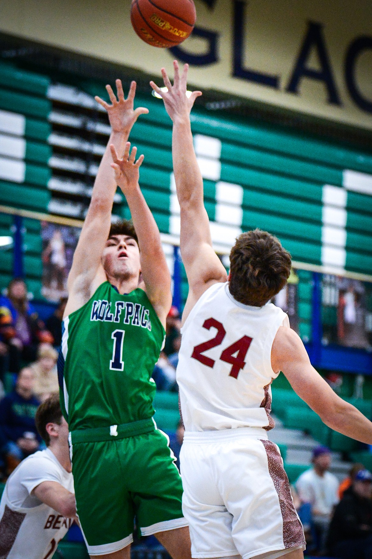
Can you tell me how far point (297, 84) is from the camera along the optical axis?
940 inches

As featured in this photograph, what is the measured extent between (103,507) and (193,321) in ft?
4.38

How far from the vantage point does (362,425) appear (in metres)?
5.65

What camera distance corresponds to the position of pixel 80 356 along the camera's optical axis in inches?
285

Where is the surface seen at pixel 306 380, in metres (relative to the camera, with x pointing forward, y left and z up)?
(5.75, -0.55, -0.46)

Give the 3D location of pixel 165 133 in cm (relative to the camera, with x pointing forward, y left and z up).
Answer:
(2275, 37, 262)

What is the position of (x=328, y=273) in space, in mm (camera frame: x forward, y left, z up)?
(22351, -2516, 98)

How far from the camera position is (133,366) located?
7.24 meters

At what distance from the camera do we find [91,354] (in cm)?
722

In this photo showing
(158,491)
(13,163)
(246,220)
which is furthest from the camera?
(246,220)

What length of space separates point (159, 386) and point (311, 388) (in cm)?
1161

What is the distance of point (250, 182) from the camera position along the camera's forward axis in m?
24.1

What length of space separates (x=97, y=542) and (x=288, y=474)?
11273mm

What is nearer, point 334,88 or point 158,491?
point 158,491

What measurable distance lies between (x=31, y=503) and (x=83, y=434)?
1111mm

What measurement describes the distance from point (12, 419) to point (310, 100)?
12141 mm

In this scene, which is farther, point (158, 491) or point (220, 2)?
point (220, 2)

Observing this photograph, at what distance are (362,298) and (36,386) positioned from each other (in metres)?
9.56

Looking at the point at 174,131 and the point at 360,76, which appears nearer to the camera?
the point at 174,131

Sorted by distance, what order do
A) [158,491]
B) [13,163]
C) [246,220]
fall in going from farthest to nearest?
[246,220]
[13,163]
[158,491]

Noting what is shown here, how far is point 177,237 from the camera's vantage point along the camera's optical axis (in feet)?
73.4

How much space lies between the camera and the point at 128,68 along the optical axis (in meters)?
20.8

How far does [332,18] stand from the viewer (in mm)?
24314
